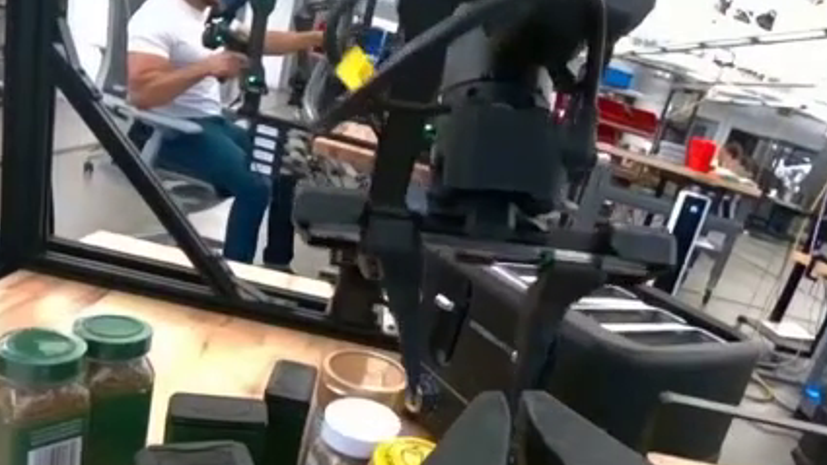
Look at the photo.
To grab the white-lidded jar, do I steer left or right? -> Left.
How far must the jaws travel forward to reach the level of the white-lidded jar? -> 22.4 centimeters.
